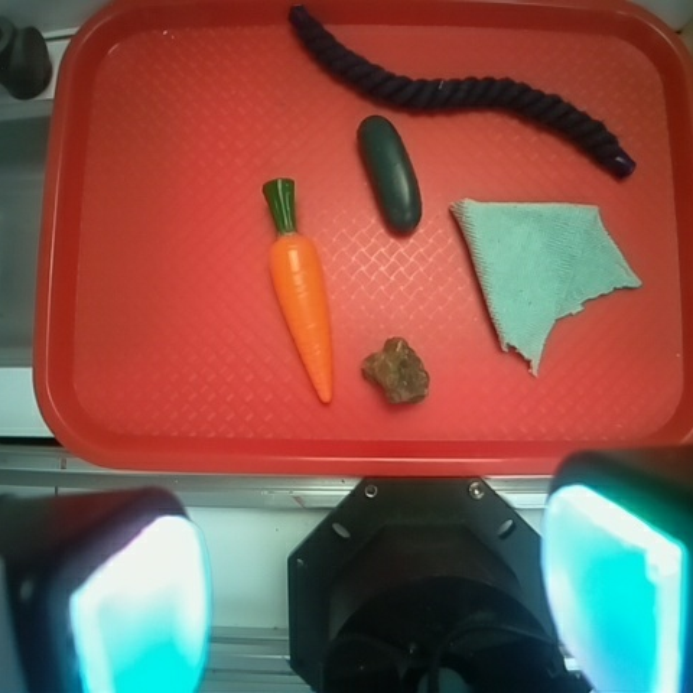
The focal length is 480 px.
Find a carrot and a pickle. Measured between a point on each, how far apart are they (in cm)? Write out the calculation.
Carrot: pixel (302, 296), depth ≈ 26.4 cm
Pickle: pixel (390, 173), depth ≈ 27.0 cm
Difference in the image plane ≈ 8.6 cm
Depth difference = 27.0 - 26.4 = 0.6 cm
Total distance = √(difference in the image plane² + depth difference²) = √(8.6² + 0.6²) = 8.6 cm
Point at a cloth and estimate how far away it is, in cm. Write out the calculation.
Position in the image: (545, 273)
Opposite edges: (484, 295), (604, 225)
Size in pixels = √((604 - 484)² + (295 - 225)²) = 139 px
Actual size ≈ 8.3 cm
Depth = focal length · actual size / size in pixels = 480 · 8.3 / 139 = 28.7 cm
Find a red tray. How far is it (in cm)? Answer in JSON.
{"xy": [158, 406], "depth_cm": 27.7}
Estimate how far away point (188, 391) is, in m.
0.277
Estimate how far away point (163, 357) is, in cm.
27.8
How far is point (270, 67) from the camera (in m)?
0.288
